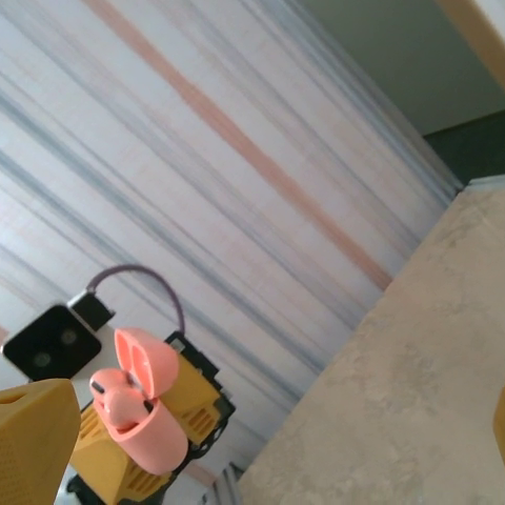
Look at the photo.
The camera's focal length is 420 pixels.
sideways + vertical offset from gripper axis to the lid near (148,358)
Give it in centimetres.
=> 5 cm left and 4 cm down.
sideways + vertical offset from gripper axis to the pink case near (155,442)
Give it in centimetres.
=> 5 cm left and 7 cm down.
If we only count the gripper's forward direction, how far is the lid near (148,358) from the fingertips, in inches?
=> About 2 in.
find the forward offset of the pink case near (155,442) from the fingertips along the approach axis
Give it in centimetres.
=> About 4 cm.
